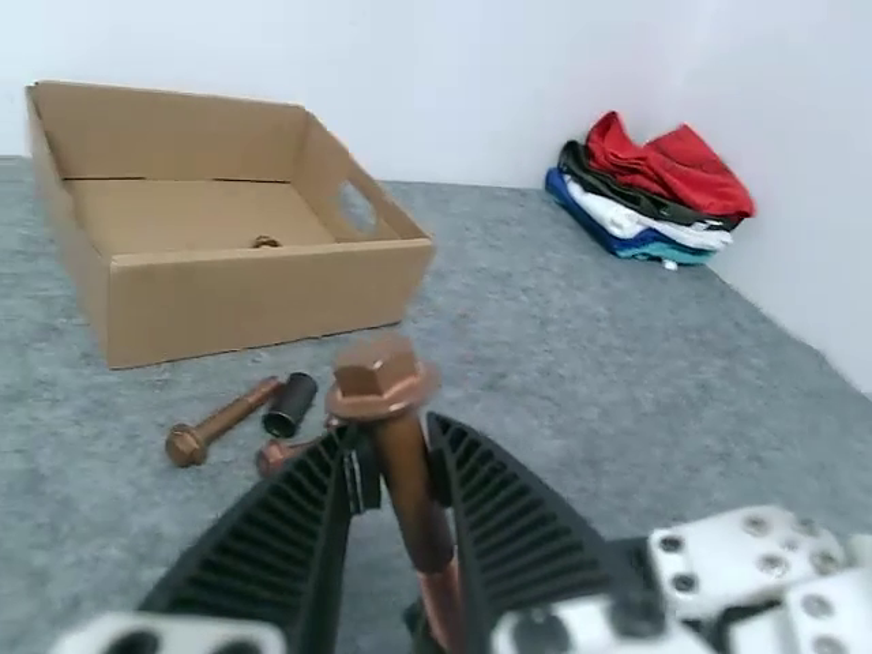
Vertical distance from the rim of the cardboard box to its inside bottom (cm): 6.4 cm
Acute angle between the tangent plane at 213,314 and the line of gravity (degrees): 1°
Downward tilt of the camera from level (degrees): 35°
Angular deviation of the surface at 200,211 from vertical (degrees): 89°
